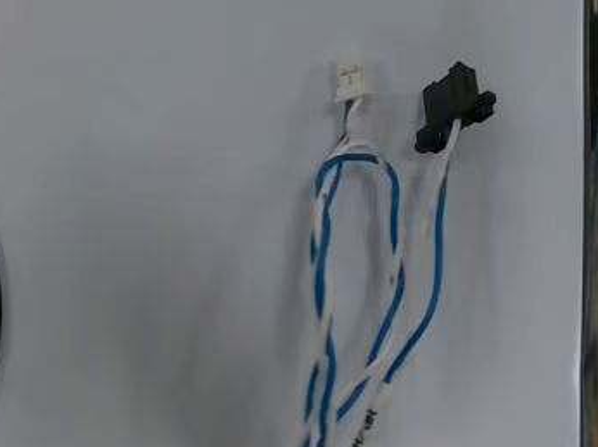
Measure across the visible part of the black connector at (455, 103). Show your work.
Physical size ≈ 1.2 cm
Edges: (417, 135), (478, 86)
Apparent size = √((478 - 417)² + (135 - 86)²) = 78 px
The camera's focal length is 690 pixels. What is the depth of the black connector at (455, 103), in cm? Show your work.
Distance from the camera = focal length × physical size / apparent size = 690 × 1.2 / 78 = 10.6 cm
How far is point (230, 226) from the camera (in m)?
0.111
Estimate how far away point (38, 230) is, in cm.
10.8
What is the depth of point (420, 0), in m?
0.106
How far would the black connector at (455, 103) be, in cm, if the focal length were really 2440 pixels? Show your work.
Distance from the camera = focal length × physical size / apparent size = 2440 × 1.2 / 78 = 37.5 cm
